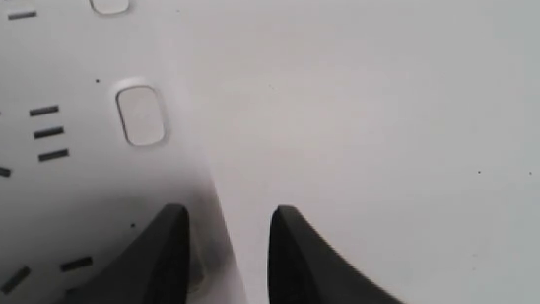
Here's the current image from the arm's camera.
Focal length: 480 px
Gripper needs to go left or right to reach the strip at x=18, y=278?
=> left
